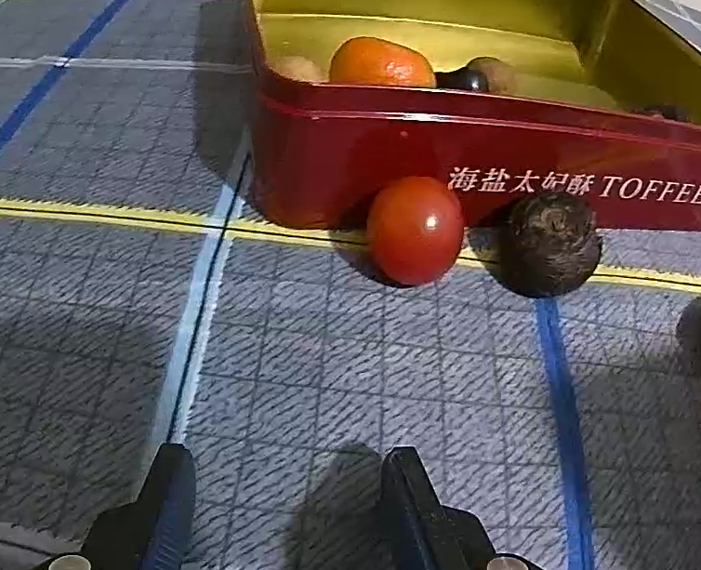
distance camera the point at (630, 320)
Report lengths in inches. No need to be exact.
7 inches.

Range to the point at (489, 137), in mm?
168 millimeters.

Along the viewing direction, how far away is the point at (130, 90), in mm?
230 millimeters.

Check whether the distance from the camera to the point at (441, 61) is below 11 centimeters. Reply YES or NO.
NO.

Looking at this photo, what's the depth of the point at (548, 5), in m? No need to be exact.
0.32 meters.

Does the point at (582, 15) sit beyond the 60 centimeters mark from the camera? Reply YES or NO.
NO.

